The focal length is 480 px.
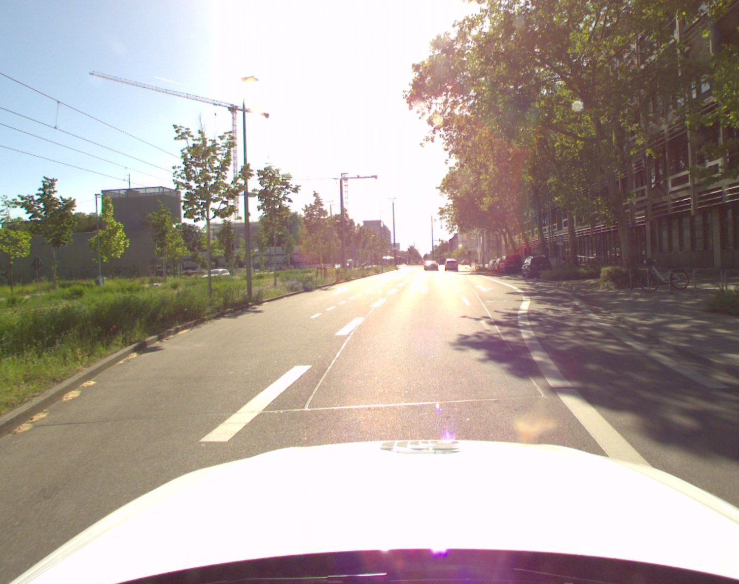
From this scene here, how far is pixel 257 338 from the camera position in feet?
33.2

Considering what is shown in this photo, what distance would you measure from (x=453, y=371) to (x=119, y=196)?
76292mm

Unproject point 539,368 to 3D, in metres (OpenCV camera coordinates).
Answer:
(2.34, 1.03, 6.43)

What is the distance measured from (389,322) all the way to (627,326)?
17.9 feet

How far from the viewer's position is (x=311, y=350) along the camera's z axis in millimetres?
8505

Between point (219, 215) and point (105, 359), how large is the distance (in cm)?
863

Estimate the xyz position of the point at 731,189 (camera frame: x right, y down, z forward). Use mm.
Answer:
(17377, -4809, 21090)

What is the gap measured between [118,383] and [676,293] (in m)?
15.6

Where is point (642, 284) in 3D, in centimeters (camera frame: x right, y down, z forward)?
(1150, -31, 1913)

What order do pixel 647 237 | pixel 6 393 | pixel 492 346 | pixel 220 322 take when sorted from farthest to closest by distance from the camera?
1. pixel 647 237
2. pixel 220 322
3. pixel 492 346
4. pixel 6 393

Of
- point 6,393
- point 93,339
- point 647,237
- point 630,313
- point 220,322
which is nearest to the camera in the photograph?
point 6,393

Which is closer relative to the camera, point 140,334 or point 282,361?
point 282,361

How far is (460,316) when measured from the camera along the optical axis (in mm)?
12446

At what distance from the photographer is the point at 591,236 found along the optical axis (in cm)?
4798

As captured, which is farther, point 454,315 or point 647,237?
point 647,237

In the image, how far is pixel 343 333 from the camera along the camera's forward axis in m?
10.3

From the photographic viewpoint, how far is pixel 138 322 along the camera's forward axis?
10633 millimetres

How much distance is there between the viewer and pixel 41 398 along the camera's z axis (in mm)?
5738

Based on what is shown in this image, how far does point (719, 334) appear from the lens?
784 centimetres

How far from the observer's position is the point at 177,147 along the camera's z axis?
14.6 m

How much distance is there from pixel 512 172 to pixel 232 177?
14.3 m

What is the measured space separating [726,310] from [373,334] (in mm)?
8393

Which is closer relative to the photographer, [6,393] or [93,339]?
[6,393]
